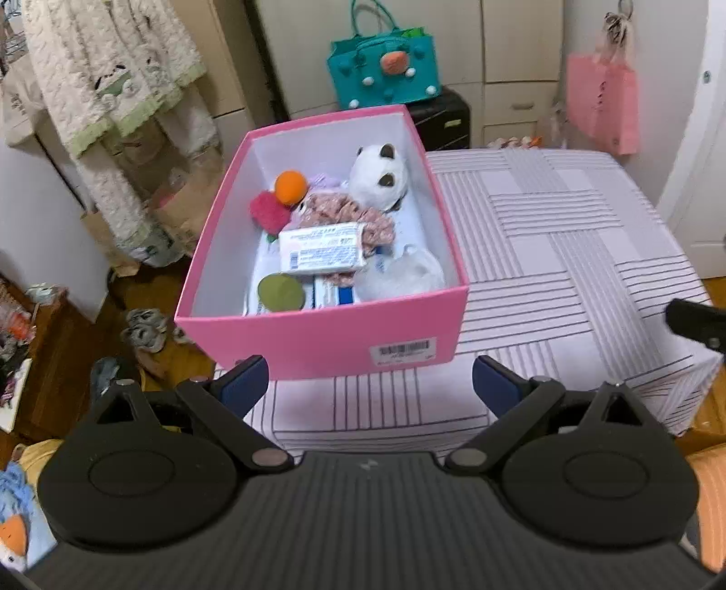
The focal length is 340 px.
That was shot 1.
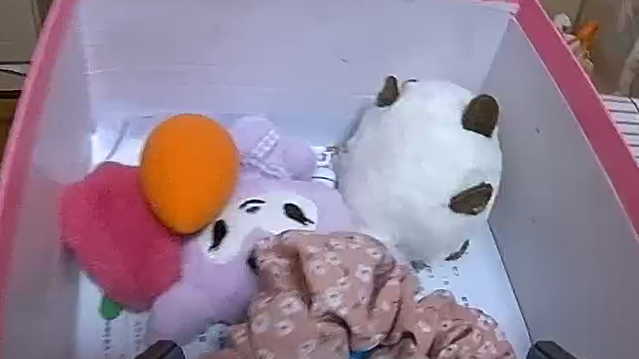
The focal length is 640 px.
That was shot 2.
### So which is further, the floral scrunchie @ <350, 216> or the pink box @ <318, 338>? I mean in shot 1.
The floral scrunchie, it's more distant.

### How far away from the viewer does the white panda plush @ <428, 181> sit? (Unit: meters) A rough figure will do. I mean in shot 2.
0.26m, roughly.

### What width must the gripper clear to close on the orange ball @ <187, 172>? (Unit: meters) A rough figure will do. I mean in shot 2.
It measures about 0.04m.

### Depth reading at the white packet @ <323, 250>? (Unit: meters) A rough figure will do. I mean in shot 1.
Depth: 0.30m.

